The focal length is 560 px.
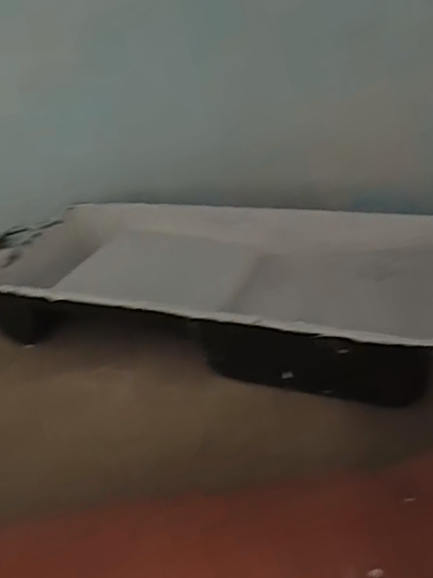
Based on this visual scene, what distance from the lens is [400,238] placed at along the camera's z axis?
1.327 ft

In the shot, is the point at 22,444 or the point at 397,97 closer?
the point at 22,444

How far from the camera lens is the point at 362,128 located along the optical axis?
54.1 centimetres

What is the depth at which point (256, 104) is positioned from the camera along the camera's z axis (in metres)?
0.591

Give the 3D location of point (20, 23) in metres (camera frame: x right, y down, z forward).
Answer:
(-0.199, -0.268, 0.583)

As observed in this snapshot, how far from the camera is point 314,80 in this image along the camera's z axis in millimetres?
559

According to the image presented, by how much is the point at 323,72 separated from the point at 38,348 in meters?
0.370

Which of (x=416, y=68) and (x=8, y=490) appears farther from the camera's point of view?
(x=416, y=68)

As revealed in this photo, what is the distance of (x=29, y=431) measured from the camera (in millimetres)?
325

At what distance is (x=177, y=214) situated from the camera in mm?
458

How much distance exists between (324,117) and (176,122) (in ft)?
0.523

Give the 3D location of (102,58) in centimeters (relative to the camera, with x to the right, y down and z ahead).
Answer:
(-12.0, -24.1, 60.3)

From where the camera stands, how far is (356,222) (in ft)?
1.365

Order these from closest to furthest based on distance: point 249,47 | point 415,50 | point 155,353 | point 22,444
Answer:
point 22,444 → point 155,353 → point 415,50 → point 249,47

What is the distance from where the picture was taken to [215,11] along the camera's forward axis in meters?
0.579

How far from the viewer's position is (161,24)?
592 mm

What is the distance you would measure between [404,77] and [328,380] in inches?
12.27

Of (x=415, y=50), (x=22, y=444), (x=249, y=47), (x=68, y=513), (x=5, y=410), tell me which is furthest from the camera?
(x=249, y=47)

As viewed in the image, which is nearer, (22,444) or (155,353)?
(22,444)

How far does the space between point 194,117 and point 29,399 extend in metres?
0.375

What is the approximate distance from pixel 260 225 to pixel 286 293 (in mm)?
60

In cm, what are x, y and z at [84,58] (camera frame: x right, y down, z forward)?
(-13.8, -24.0, 60.1)

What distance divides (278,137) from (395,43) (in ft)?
0.455
